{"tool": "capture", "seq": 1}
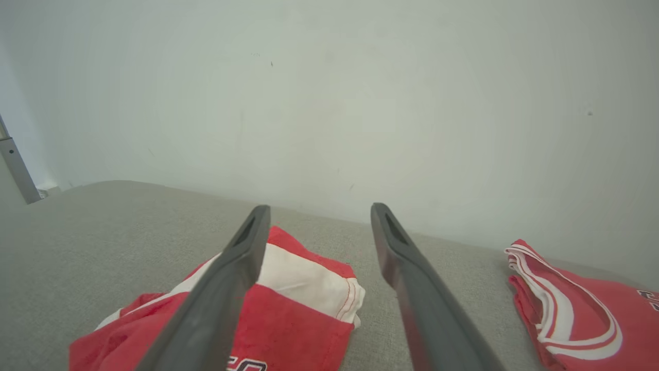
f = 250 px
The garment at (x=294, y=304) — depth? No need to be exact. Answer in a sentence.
The photo places the garment at (x=294, y=304) at a depth of 7 inches.
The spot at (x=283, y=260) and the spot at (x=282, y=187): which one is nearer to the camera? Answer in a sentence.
Depth-wise, of the spot at (x=283, y=260) and the spot at (x=282, y=187), the nearer is the spot at (x=283, y=260).
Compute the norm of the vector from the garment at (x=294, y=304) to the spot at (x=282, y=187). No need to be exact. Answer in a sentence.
The distance of the garment at (x=294, y=304) from the spot at (x=282, y=187) is about 19 inches.
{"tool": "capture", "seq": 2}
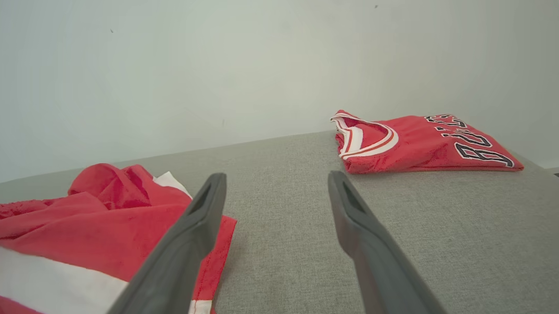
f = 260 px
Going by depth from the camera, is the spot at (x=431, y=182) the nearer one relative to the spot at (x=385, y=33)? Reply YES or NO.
YES
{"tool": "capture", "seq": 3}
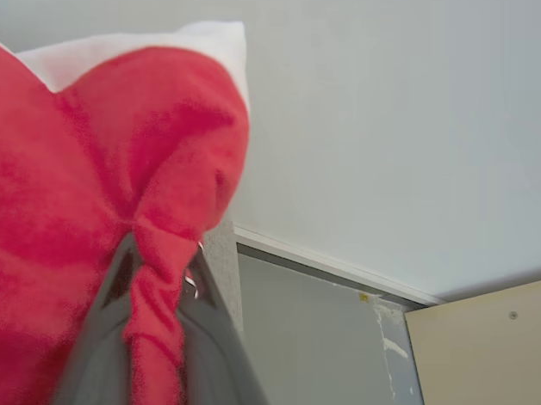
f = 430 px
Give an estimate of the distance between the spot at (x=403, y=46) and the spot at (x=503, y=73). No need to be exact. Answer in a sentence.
The spot at (x=403, y=46) and the spot at (x=503, y=73) sit about 4 inches from each other.
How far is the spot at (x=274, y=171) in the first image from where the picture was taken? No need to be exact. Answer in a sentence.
Looking through the camera, the spot at (x=274, y=171) in the first image is about 24 inches away.
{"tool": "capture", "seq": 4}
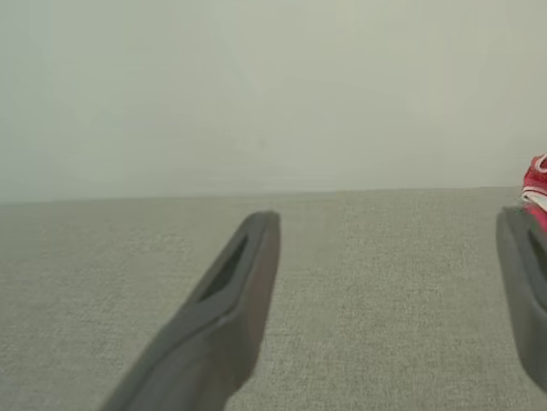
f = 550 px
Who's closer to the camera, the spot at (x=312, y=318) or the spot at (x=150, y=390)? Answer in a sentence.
When the spot at (x=312, y=318) and the spot at (x=150, y=390) are compared by distance to the camera, the closer is the spot at (x=150, y=390).
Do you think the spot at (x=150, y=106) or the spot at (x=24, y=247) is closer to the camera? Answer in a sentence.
Weighing the spot at (x=150, y=106) against the spot at (x=24, y=247) for camera distance, the nearer is the spot at (x=24, y=247).
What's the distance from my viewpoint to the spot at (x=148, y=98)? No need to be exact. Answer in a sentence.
Seen from the camera, the spot at (x=148, y=98) lies at a depth of 26 inches.
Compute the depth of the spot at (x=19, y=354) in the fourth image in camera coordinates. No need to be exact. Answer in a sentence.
Judging by eye, the spot at (x=19, y=354) in the fourth image is 12 inches from the camera.
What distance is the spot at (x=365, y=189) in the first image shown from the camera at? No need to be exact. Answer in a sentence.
The distance between the lens and the spot at (x=365, y=189) in the first image shown is 22 inches.
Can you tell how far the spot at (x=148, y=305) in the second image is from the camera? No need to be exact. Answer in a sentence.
From where the picture was taken, the spot at (x=148, y=305) in the second image is about 2 inches away.
